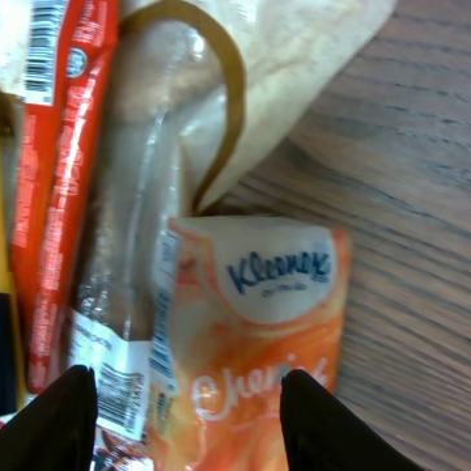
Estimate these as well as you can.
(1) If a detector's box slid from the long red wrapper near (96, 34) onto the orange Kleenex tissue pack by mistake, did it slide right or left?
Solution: Right.
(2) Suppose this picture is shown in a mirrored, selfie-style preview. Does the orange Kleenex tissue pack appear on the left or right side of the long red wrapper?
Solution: Left.
